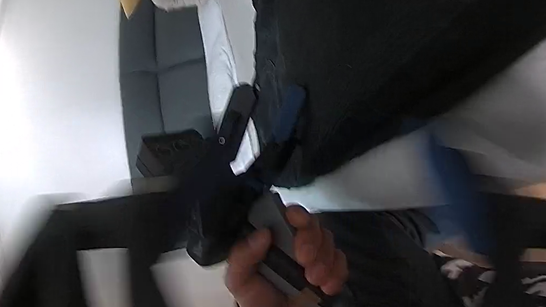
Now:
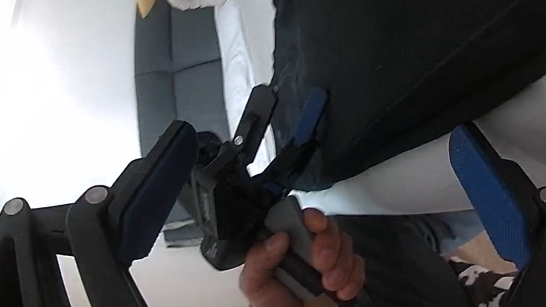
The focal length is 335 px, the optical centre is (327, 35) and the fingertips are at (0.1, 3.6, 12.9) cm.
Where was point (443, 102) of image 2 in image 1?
[409, 98]
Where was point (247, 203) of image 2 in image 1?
[230, 200]
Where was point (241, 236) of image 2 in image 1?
[225, 233]
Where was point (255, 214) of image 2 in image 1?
[238, 211]
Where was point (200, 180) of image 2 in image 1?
[183, 179]
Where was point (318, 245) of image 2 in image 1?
[300, 241]
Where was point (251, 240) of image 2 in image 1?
[235, 236]
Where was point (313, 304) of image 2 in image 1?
[297, 298]
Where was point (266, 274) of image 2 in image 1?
[250, 270]
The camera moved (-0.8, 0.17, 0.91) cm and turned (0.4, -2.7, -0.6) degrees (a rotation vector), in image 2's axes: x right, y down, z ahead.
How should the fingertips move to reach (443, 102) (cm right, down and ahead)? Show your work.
Same point in image 1: (409, 98)
Lens distortion: too large to triangulate
Depth ≈ 13.7 cm
Right of the camera ≈ 5.0 cm
Down from the camera ≈ 2.9 cm
Offset = (right, down, depth) - fingertips = (5.0, 2.9, 13.7) - (0.1, 3.6, 12.9) = (4.9, -0.7, 0.8) cm
Between the fingers? maybe
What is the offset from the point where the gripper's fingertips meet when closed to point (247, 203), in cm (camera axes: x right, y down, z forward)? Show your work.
Same point in image 1: (230, 200)
Lens distortion: too large to triangulate
Depth ≈ 22.3 cm
Right of the camera ≈ -6.0 cm
Down from the camera ≈ 12.5 cm
Offset = (right, down, depth) - fingertips = (-6.0, 12.5, 22.3) - (0.1, 3.6, 12.9) = (-6.1, 8.9, 9.4) cm
Between the fingers? no
